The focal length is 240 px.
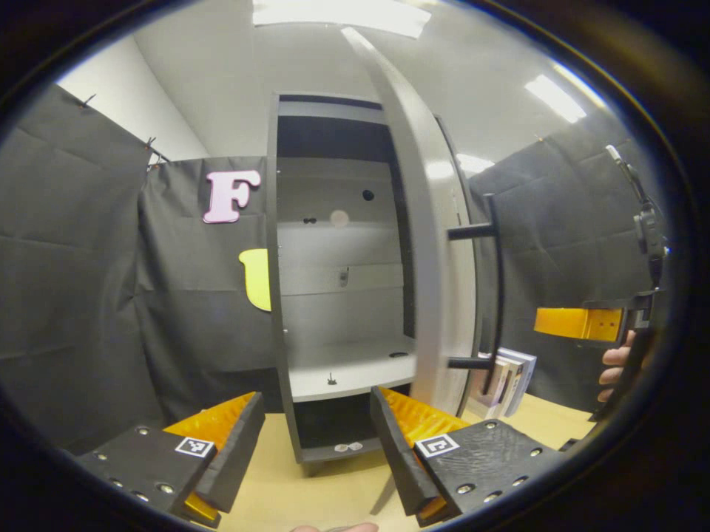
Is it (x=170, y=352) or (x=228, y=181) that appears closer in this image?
(x=170, y=352)

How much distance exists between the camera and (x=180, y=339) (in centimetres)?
79.0

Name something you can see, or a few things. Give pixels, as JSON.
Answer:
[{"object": "books", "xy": [507, 380]}, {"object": "cabinet door", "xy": [430, 244]}]

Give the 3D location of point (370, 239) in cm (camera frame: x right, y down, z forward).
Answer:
(5.1, -9.7, 77.3)

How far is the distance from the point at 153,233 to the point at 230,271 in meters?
0.486

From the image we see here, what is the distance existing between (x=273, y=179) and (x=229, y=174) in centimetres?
104.9

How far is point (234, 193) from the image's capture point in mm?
1123

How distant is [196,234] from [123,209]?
1.538ft

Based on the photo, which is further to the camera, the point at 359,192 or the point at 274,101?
the point at 359,192

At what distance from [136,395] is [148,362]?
210 millimetres

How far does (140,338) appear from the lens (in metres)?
0.697

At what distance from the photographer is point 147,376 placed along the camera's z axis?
0.645m

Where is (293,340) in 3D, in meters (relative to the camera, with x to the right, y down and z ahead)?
(-0.184, 0.268, 0.687)

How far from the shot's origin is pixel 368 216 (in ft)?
2.534

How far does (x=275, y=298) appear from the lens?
1.125 feet

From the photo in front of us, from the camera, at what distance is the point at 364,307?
2.502ft

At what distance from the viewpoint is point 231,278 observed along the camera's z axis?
0.983m

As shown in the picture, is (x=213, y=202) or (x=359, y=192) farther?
(x=213, y=202)
